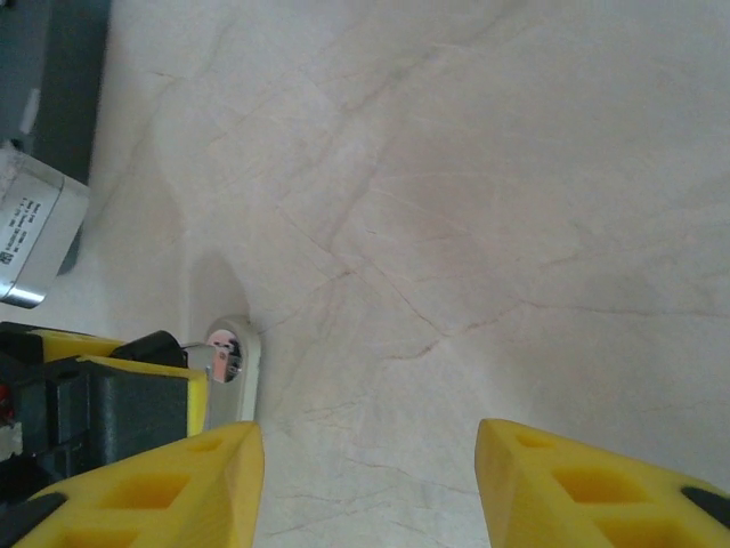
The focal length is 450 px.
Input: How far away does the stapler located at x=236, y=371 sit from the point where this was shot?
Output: 23.5 cm
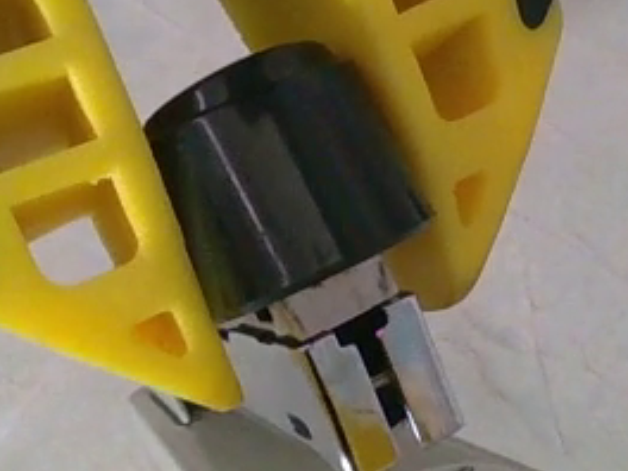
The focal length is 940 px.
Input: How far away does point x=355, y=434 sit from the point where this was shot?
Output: 10.5 cm
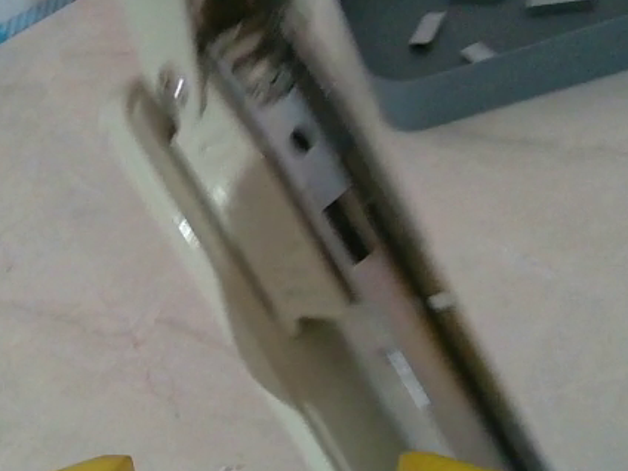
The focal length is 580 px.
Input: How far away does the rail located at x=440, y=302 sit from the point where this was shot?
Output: 9.9 cm
